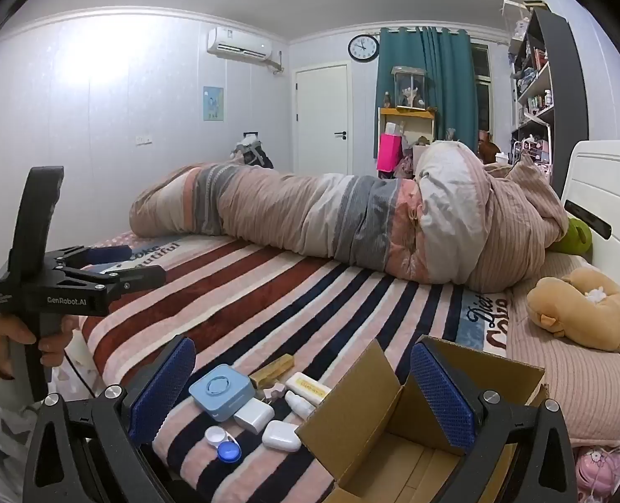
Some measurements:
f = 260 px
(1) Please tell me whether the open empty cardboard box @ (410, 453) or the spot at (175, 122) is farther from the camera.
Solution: The spot at (175, 122) is further away.
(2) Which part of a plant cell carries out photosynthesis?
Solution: The chloroplast
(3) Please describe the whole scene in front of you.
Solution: I see a bed with a striped cover and a bulky rolled-up quilt lying across it, with small items and an open cardboard box nearer to me. Behind the bed are a white door, a wall clock, a teal curtain and an air conditioner on the wall. A hand holding another black gripper is at the left.
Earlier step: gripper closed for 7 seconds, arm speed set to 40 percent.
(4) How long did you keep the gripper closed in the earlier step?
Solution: 7 seconds
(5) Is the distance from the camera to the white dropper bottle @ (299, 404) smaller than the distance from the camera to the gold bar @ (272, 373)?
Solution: Yes.
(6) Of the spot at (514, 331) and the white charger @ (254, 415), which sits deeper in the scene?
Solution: the spot at (514, 331)
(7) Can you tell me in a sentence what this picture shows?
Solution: It shows a bedroom where an open cardboard box and several small items sit on a striped bed, with gripper jaws in the foreground.
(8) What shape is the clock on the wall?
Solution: Round
